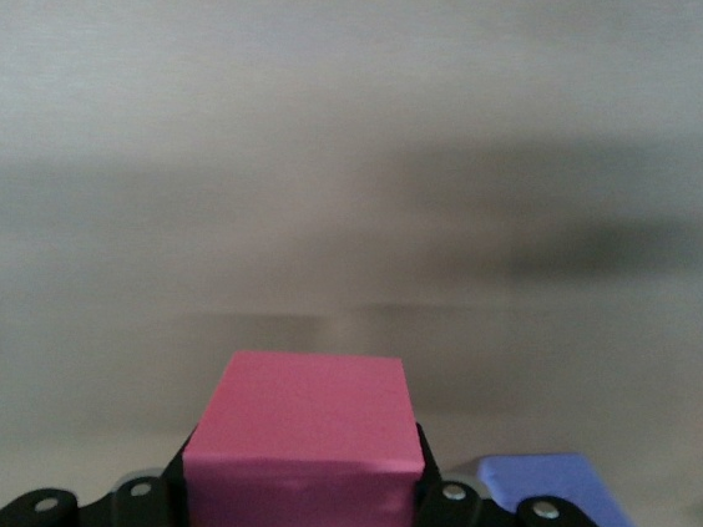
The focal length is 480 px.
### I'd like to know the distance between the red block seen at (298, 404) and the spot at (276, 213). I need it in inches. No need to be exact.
4 inches

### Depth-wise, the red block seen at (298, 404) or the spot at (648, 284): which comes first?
the red block seen at (298, 404)

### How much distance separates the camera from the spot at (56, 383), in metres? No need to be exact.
0.24 metres

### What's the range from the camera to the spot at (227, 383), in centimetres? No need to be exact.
15 centimetres

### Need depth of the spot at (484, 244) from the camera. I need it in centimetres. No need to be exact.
23 centimetres

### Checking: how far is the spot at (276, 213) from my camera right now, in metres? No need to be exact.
0.22 metres

